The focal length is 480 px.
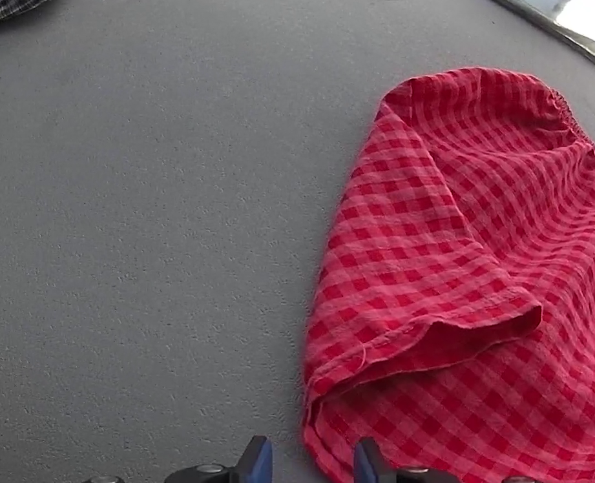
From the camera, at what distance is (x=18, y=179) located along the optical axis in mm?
250

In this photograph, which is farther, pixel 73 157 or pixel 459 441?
pixel 73 157

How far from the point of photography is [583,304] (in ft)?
0.823

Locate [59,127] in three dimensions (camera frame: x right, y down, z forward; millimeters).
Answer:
(-150, -79, 277)

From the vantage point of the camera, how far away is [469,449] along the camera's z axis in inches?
7.89

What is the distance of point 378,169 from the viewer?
0.943 feet

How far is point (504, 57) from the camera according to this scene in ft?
1.475

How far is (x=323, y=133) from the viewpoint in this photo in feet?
1.030

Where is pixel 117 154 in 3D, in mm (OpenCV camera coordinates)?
(-106, -55, 273)

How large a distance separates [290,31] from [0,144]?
0.239 m

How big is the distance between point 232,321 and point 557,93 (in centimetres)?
35.9

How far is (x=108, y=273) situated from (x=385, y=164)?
170 millimetres

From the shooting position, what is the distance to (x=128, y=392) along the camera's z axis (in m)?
0.200

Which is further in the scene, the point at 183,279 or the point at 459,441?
the point at 183,279

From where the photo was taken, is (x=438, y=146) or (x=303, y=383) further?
(x=438, y=146)

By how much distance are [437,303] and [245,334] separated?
96 millimetres

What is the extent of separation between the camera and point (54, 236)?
0.235 metres

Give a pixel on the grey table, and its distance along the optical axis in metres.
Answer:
(88, 201), 0.250 metres
